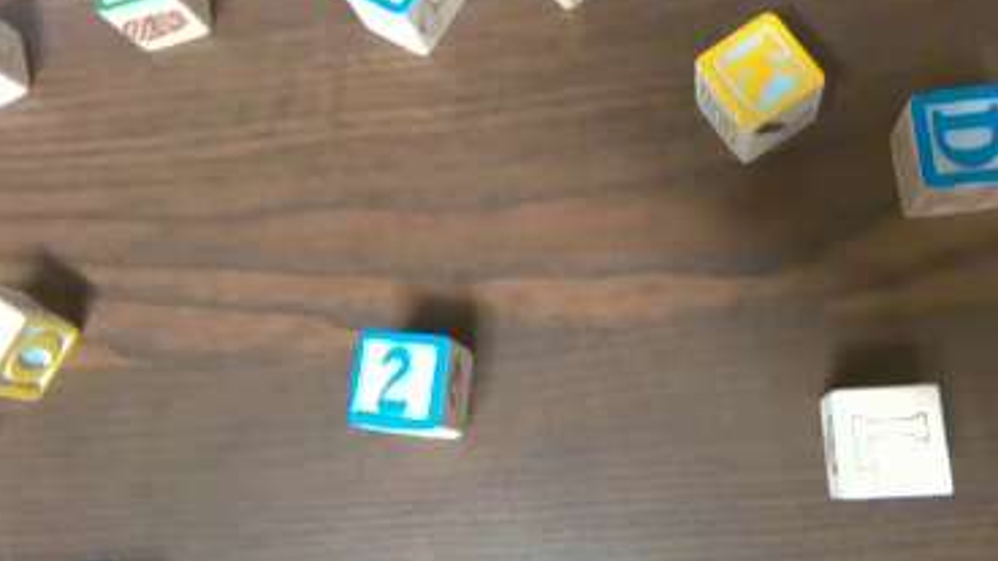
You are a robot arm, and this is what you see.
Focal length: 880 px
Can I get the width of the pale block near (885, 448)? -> 1.3 inches
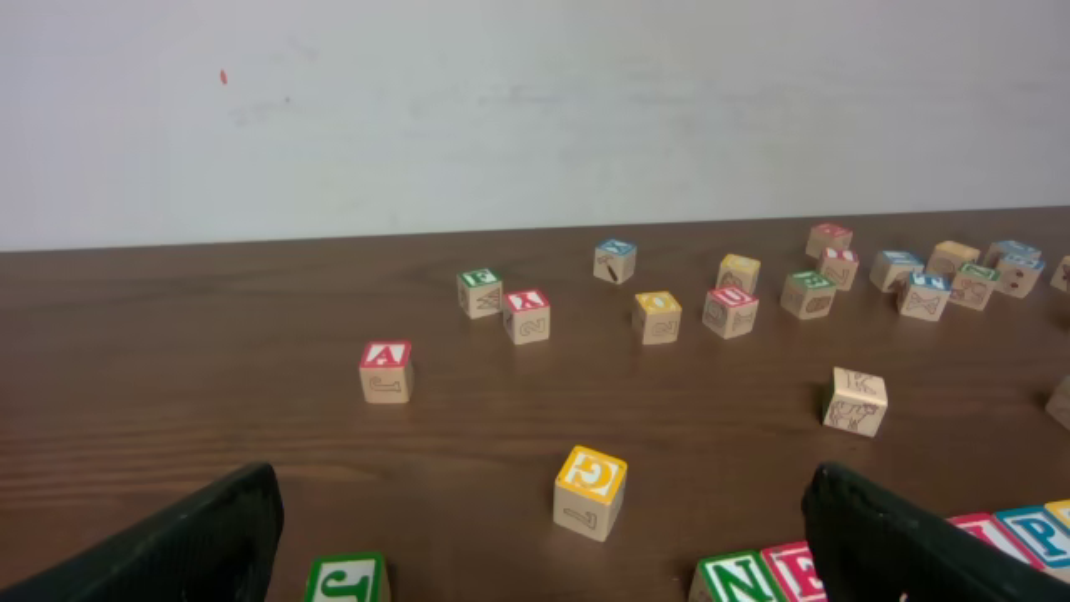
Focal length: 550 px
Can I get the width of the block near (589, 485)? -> 1.3 inches
